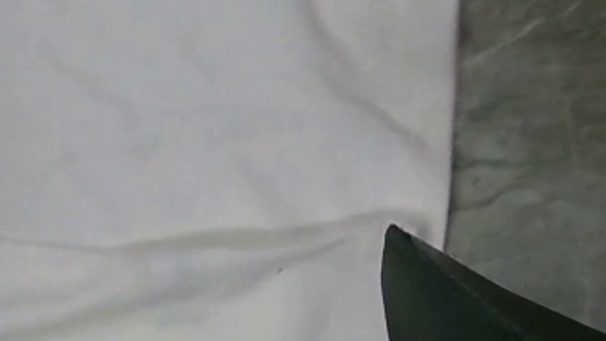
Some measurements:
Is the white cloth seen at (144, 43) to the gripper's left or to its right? left
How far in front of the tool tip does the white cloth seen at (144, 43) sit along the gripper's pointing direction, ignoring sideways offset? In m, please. 0.182 meters
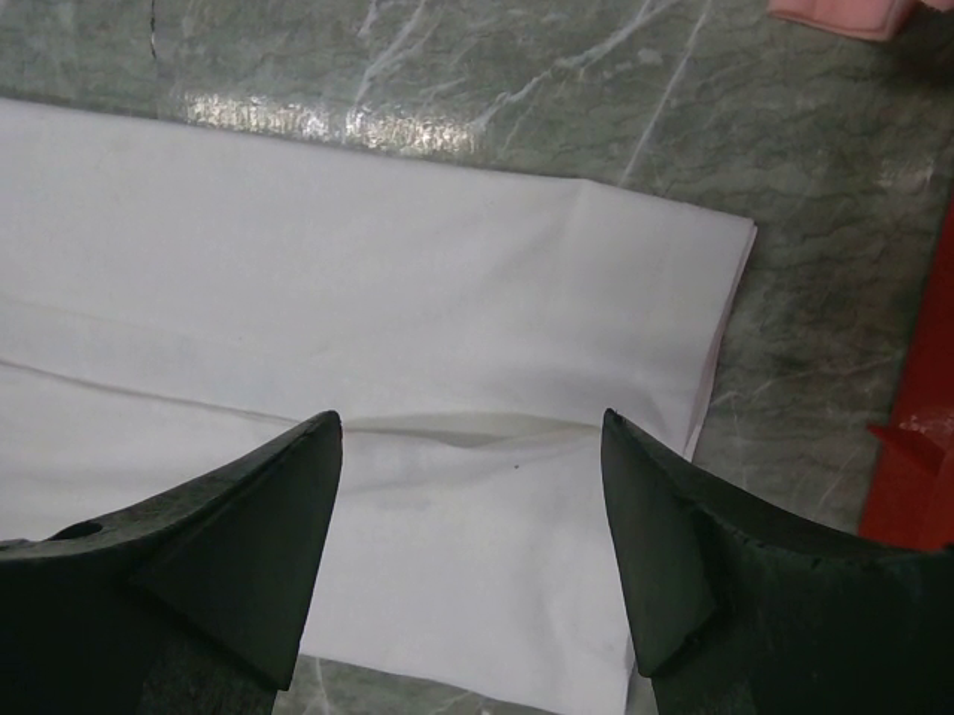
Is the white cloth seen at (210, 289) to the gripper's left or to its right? left
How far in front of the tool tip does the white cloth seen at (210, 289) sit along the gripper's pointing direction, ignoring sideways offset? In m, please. 0.105 meters
